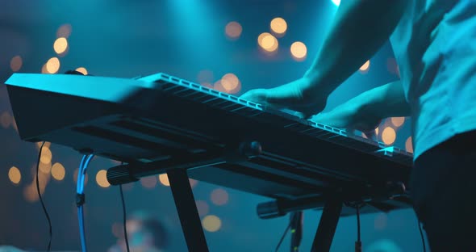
Operator: Tell me the distance between the camera and the synthesizer keyboard.
Robot: About 1.53 m.
Operator: Please determine how far apart point (333, 162) and the synthesizer keyboard at pixel (199, 132) are.
Robot: About 0.37 m.
Operator: Give me the depth of point (333, 162).
Robot: About 1.77 m.
Operator: How far does point (147, 111) lie from the point of view of this shot?
Robot: About 1.45 m.
Operator: What is the depth value of point (416, 191)?
Robot: About 1.34 m.
Operator: How much distance separates the camera from point (464, 211)?
Robot: About 1.26 m.
Operator: Could you tell me how far apart point (147, 111) and point (464, 211) really are?
Robot: About 0.57 m.
